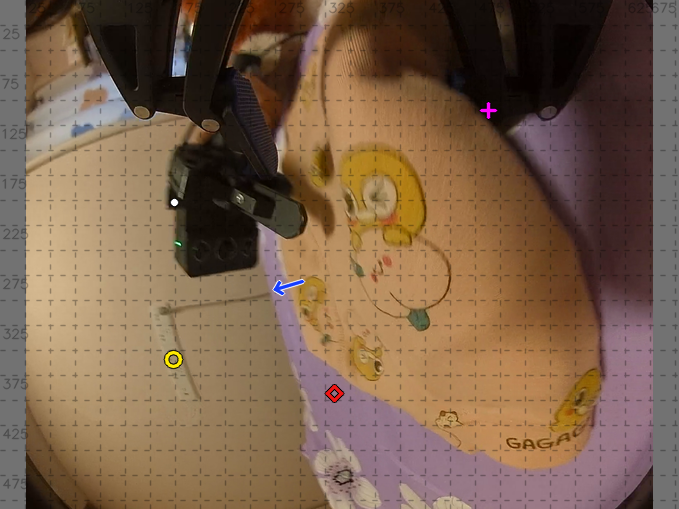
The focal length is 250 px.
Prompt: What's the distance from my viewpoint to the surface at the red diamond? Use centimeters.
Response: About 32.7 centimetres

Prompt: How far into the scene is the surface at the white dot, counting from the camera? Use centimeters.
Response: About 16.5 centimetres

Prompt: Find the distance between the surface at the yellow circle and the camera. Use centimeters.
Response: About 77.9 centimetres

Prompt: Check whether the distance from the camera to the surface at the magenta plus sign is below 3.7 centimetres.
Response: No

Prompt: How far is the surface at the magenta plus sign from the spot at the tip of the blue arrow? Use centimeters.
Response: About 51.7 centimetres

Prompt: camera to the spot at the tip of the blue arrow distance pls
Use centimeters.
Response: About 52.7 centimetres

